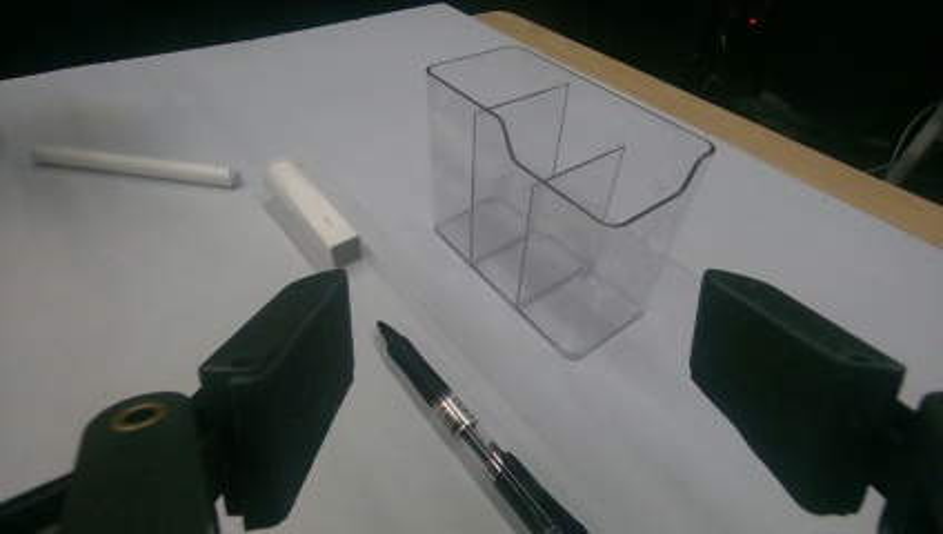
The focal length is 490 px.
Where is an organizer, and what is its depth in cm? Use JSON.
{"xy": [568, 172], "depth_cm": 21.3}
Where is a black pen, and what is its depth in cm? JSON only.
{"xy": [512, 488], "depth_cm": 18.4}
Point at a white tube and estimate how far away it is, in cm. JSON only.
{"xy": [194, 172], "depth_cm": 32.3}
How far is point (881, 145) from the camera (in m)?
1.466
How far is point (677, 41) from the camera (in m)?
1.526
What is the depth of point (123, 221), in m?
0.298
